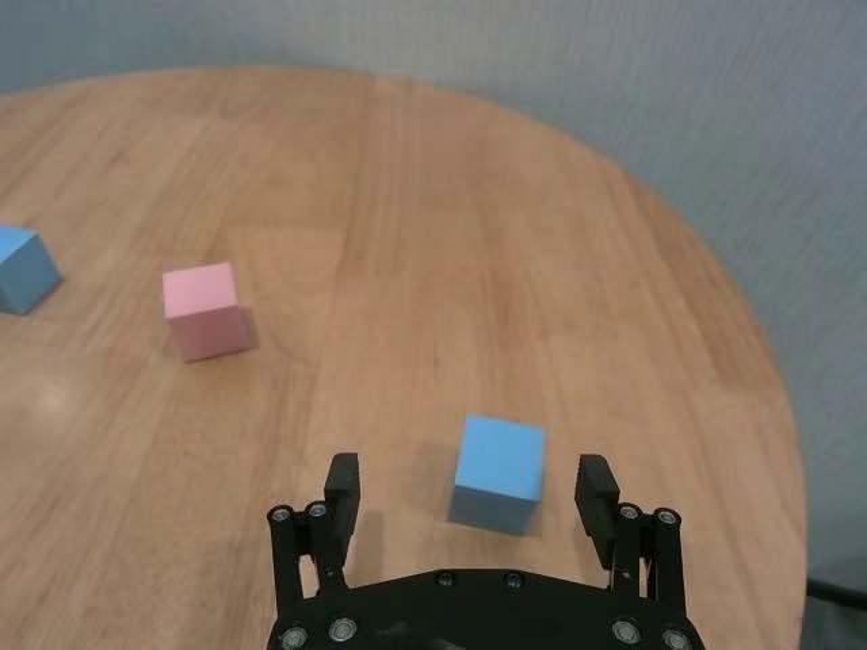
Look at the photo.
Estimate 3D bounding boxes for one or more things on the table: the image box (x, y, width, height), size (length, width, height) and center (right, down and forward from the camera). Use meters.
- blue cube: [448, 416, 97, 119]; [0.030, 0.029, 0.031]; [0.023, 0.058, 0.201] m
- pink cube: [163, 263, 86, 99]; [0.031, 0.030, 0.031]; [-0.105, -0.004, 0.249] m

